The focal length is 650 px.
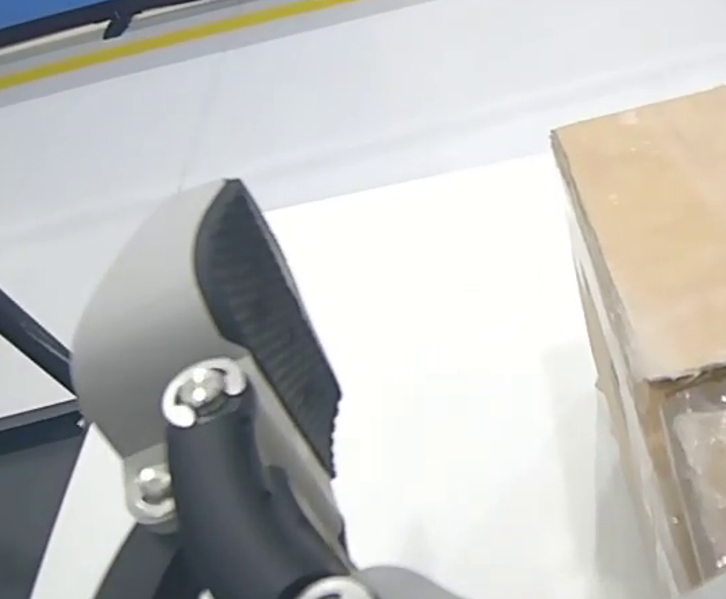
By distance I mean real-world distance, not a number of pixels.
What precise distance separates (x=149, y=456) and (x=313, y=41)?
204.3 cm

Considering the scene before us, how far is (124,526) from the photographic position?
0.375 m

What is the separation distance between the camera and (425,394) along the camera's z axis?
35.9cm

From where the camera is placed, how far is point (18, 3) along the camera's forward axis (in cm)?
224.2

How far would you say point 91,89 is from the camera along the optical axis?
2.135m

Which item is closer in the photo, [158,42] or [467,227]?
[467,227]

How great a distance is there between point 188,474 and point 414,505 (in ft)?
0.849

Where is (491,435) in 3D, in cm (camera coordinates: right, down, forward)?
(6.3, 6.8, 33.0)

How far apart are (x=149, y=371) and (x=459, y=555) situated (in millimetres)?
248

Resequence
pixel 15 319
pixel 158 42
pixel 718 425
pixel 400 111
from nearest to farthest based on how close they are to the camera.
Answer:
pixel 718 425 < pixel 15 319 < pixel 400 111 < pixel 158 42

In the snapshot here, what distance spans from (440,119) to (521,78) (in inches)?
9.50

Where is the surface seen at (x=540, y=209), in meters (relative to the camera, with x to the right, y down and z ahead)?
(0.113, -0.057, 0.410)

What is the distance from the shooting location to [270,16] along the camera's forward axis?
2.140 metres

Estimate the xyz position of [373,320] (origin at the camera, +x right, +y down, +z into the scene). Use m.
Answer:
(0.006, 0.012, 0.402)

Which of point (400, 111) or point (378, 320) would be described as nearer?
point (378, 320)

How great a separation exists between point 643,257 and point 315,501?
104 mm

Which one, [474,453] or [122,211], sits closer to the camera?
[474,453]

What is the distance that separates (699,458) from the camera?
127 mm

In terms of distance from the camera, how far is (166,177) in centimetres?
171.8

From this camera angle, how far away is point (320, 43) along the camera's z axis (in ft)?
6.390

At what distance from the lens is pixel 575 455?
30.7cm

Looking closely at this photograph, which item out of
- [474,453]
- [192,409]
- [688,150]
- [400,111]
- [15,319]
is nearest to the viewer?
[192,409]

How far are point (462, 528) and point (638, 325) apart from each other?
0.623 feet
